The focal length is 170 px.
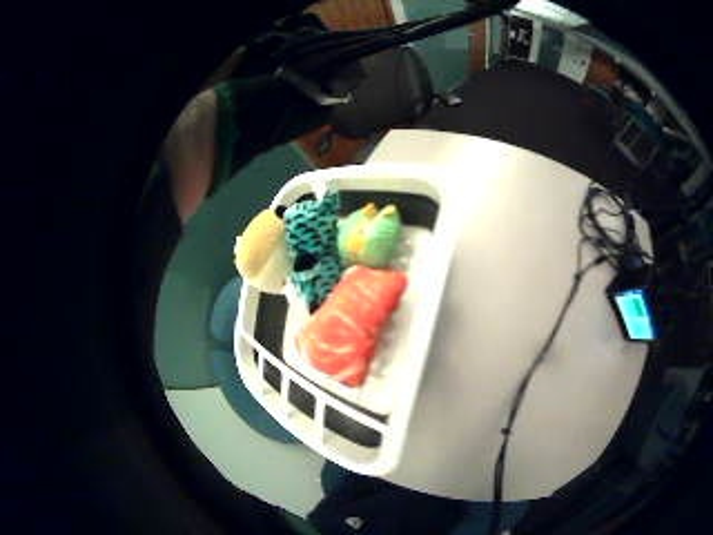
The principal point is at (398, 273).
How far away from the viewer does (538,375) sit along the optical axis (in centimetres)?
17.9

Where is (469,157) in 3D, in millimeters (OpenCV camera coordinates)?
(139, -231, 276)

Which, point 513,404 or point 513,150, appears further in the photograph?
point 513,150

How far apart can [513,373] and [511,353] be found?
0.108 ft

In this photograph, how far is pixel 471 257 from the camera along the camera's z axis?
0.817 feet

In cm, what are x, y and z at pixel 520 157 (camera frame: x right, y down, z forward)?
(24.6, -23.6, 24.5)

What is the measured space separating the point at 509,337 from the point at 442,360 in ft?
0.35

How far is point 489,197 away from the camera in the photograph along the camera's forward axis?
25.5cm

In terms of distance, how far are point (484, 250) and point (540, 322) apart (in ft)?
0.47

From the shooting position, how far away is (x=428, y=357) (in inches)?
9.35

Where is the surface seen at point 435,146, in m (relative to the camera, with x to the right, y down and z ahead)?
(0.078, -0.270, 0.297)

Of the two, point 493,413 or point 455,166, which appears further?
point 455,166

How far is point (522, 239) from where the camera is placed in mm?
228

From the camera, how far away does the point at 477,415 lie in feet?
0.63

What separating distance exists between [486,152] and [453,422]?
49.5cm

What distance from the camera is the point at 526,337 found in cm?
20.0

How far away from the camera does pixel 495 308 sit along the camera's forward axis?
22.4 centimetres

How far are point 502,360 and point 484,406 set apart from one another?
0.263 feet

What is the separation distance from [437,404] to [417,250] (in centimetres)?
24.3

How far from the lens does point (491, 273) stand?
0.24 metres
